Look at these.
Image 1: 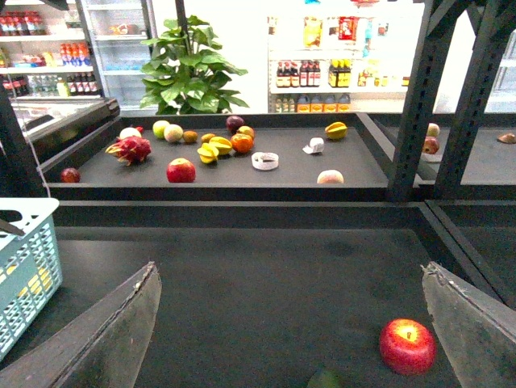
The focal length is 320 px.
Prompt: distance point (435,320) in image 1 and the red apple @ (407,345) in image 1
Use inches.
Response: 18.4 inches.

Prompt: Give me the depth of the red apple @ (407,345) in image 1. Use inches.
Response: 19.0 inches.

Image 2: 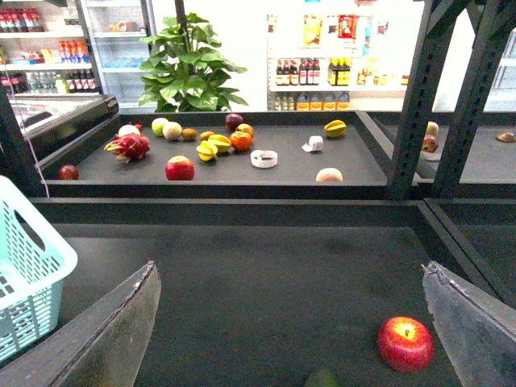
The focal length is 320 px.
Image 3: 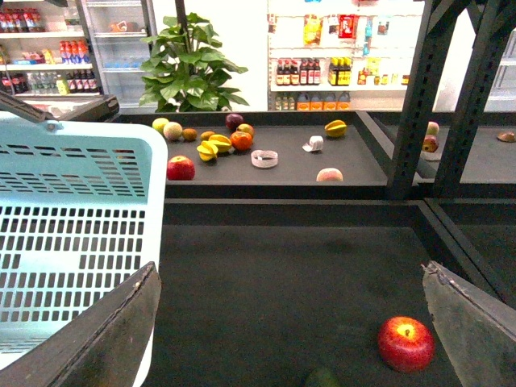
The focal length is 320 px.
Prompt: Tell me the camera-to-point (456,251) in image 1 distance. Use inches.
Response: 25.9 inches.

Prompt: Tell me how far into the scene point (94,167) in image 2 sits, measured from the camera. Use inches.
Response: 46.2 inches.

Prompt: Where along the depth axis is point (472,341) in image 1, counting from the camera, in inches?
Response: 3.1 inches.

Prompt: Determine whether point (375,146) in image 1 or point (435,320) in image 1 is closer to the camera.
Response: Point (435,320) in image 1.

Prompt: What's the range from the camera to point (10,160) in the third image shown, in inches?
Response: 15.0 inches.

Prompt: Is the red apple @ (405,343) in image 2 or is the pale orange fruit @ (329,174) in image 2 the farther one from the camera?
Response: The pale orange fruit.

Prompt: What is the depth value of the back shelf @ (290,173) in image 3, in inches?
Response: 43.5 inches.

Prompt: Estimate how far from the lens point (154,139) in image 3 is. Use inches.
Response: 13.4 inches.

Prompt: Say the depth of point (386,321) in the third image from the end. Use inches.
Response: 23.0 inches.

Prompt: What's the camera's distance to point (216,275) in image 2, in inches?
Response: 27.2 inches.

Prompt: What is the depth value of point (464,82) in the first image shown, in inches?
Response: 28.7 inches.

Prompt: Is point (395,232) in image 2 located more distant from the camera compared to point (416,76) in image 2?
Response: Yes.

